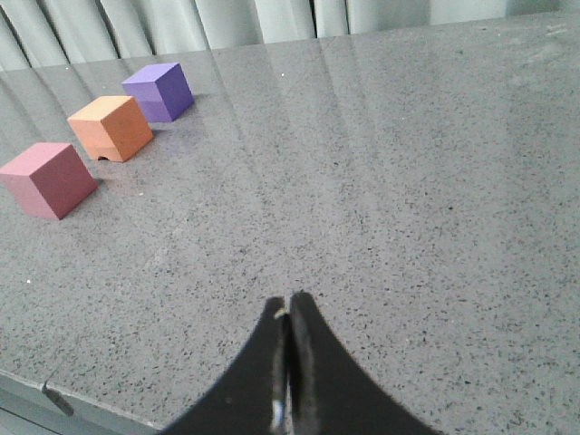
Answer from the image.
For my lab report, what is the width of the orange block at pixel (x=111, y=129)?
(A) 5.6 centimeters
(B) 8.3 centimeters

B

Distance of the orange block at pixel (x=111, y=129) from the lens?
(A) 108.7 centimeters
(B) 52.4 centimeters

B

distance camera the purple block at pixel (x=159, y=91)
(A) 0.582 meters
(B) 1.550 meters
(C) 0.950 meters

A

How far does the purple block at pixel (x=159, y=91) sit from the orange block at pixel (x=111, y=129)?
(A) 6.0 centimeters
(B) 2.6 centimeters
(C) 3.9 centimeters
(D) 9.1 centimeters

D

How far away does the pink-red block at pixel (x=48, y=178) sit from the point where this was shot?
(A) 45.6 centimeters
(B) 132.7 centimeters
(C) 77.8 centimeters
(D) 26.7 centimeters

A

